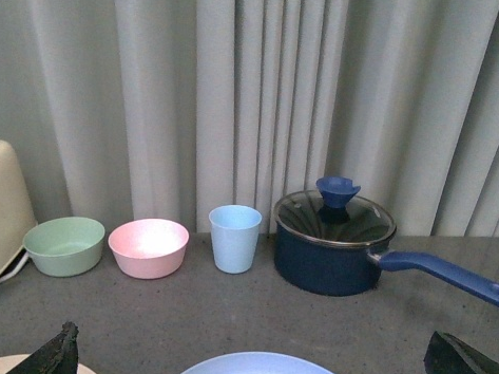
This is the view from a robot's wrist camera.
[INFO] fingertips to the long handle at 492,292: 16.9 inches
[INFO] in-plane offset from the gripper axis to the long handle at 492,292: right: 10.9 inches; down: 7.2 inches
